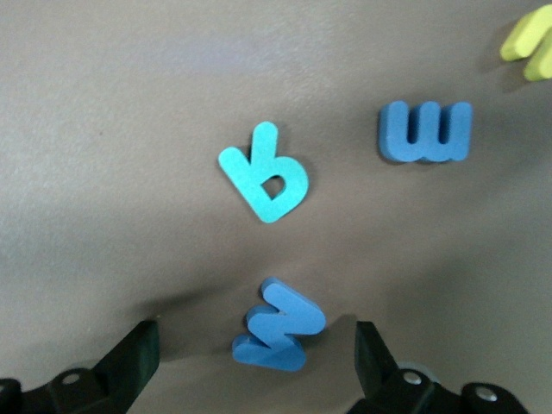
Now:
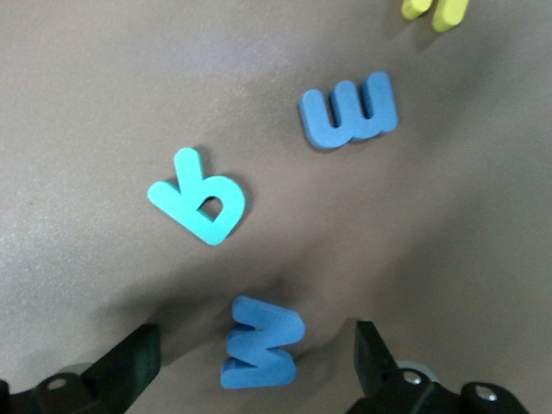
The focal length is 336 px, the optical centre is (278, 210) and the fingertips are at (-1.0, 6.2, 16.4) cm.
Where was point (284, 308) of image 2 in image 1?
[309, 299]
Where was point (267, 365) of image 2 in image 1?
[280, 349]
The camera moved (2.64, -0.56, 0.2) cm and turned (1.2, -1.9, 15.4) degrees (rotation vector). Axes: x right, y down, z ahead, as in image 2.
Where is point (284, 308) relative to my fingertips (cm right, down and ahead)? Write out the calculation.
In image 1: (309, 299)
Lens distortion: small
Without the rotation = (309, 299) rotated by (-1.2, 1.9, -15.4) degrees = (344, 294)
Shift in x = 344 - 284 = 60 px
Pixels from centre = 344 - 278 = 66 px
Depth = (focal length * move right - pixels from centre * move ahead) / shift = (336 * 2.64 - 66 * 0.2) / 60 = (887.04 - 13.2) / 60 = 873.84 / 60 = 14.6 cm
Right of the camera = (x - centre x) * depth / focal length = (284 - 278) * 14.6 / 336 = 0.3 cm
Down from the camera = (y - centre y) * depth / focal length = (308 - 210) * 14.6 / 336 = 4.3 cm
Offset = (right, down, depth) - fingertips = (0.3, 4.3, 14.6) - (-1.0, 6.2, 16.4) = (1.3, -1.9, -1.8) cm
Would closing now pinch that exact spot? no
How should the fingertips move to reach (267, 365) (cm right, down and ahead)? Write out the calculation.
In image 1: (280, 349)
Lens distortion: small
Without the rotation = (280, 349) rotated by (-1.2, 1.9, -15.4) degrees = (329, 351)
Shift in x = 329 - 267 = 62 px
Pixels from centre = 329 - 278 = 51 px
Depth = (focal length * move right - pixels from centre * move ahead) / shift = (336 * 2.64 - 51 * 0.2) / 62 = (887.04 - 10.2) / 62 = 876.84 / 62 = 14.1 cm
Right of the camera = (x - centre x) * depth / focal length = (267 - 278) * 14.1 / 336 = -0.5 cm
Down from the camera = (y - centre y) * depth / focal length = (365 - 210) * 14.1 / 336 = 6.5 cm
Offset = (right, down, depth) - fingertips = (-0.5, 6.5, 14.1) - (-1.0, 6.2, 16.4) = (0.5, 0.3, -2.3) cm
Would closing now pinch that exact spot? yes
